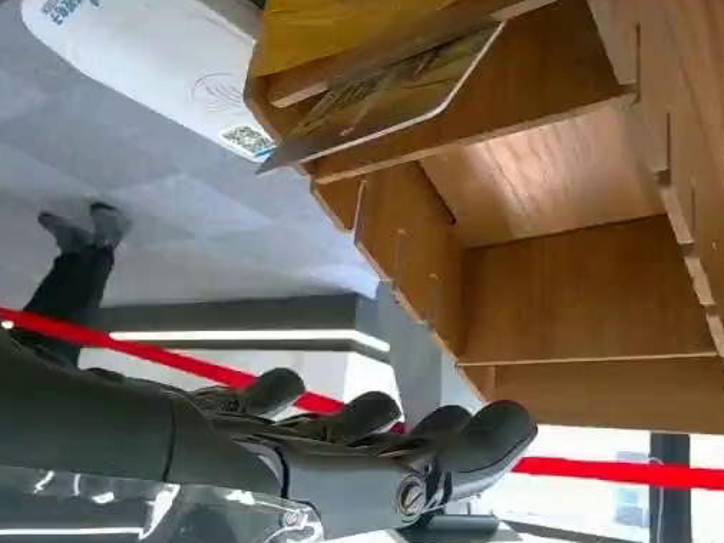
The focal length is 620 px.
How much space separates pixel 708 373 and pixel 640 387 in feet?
0.080

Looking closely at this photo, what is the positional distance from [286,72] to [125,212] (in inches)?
97.94

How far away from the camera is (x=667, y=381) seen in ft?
0.751

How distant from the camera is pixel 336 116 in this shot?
15.9 cm

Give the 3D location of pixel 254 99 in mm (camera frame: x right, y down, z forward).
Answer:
(-32, -52, 187)

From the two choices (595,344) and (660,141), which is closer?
(660,141)

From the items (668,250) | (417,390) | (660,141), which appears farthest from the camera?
(417,390)

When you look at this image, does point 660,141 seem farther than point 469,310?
No

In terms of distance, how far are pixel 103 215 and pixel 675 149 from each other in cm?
261.8

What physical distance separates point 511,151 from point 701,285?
8.1 cm

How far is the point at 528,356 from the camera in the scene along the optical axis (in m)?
0.234

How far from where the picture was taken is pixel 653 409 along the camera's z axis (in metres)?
0.228

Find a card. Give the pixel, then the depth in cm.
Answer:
(376,96), 15.3 cm

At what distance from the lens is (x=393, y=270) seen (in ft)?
0.759

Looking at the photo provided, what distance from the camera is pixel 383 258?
228mm

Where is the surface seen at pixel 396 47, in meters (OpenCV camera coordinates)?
(0.009, -0.058, 0.161)

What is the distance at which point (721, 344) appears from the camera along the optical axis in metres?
0.187

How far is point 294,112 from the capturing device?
0.631ft
